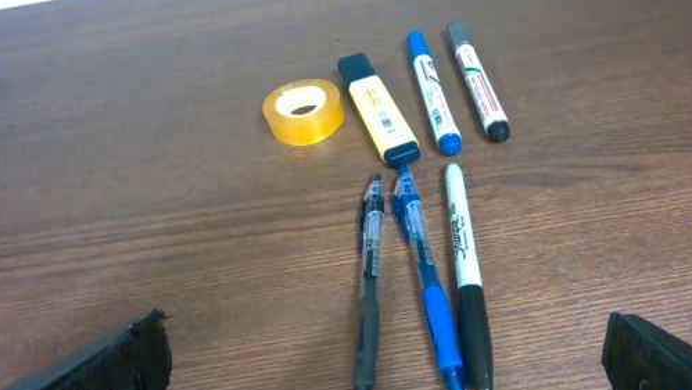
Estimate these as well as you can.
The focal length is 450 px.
The yellow tape roll lies to the gripper's left.
The gripper's remaining advance to be level with the black pen @ (369, 297) is 111 millimetres.
The distance separating the yellow highlighter from the fingertips is 233 millimetres.
In the left-right direction, the blue pen @ (427, 290) is displaced from the claw by 18 millimetres to the right.
The forward offset of the blue marker @ (434, 92) from the gripper's fingertips along the gripper's axis is 244 millimetres.
The black marker @ (479, 81) sits 260 millimetres from the gripper's fingertips.
The arm's lateral step to align the jaws with the black-and-white marker @ (465, 275) is 37 millimetres to the right.
